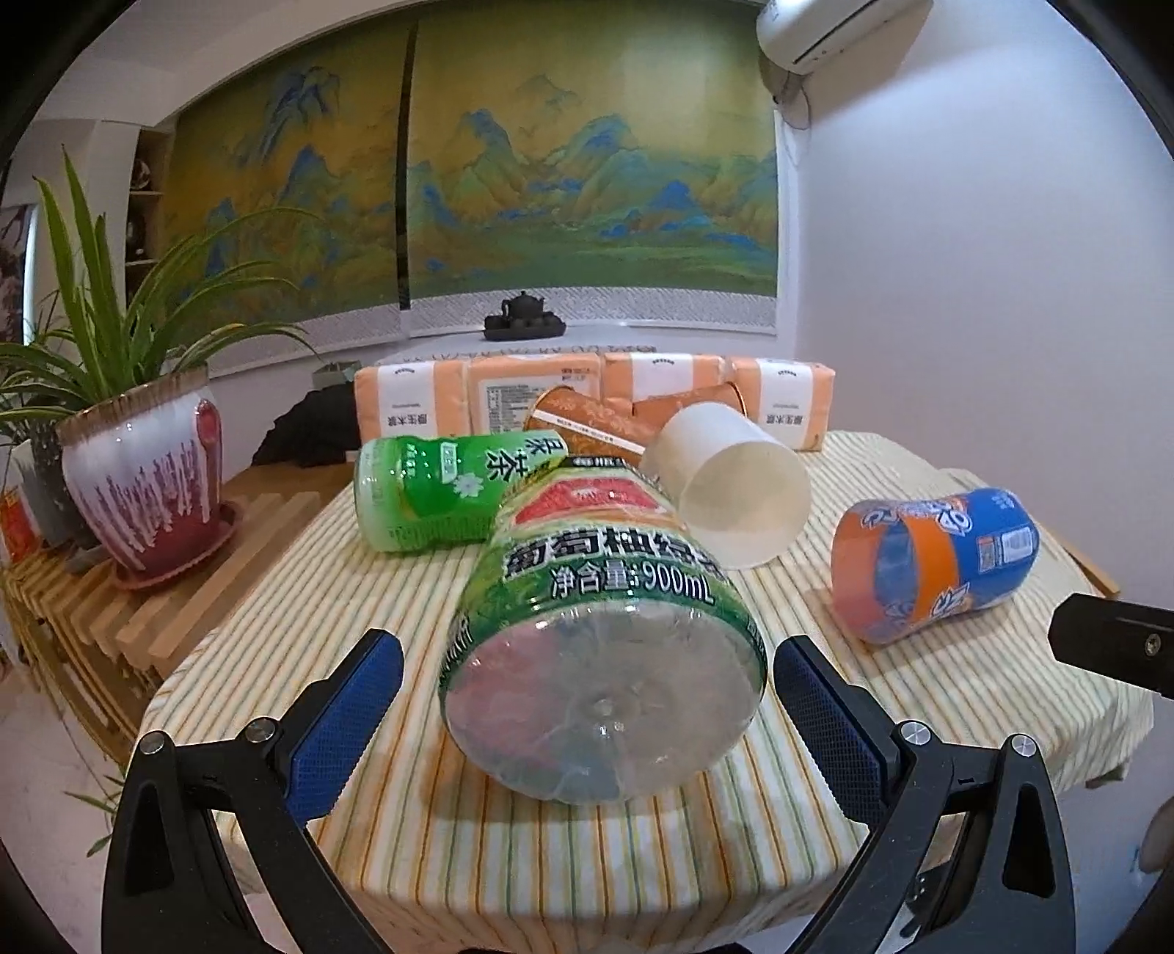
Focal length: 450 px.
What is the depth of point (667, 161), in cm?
134.9
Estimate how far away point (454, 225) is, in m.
1.44
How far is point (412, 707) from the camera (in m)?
0.15
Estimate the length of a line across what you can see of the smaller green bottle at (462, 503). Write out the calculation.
Actual span ~ 6.1 cm
Edges: (459, 436), (464, 544)
Span in the image = sqrt((464 - 459)**2 + (544 - 436)**2) = 108 px
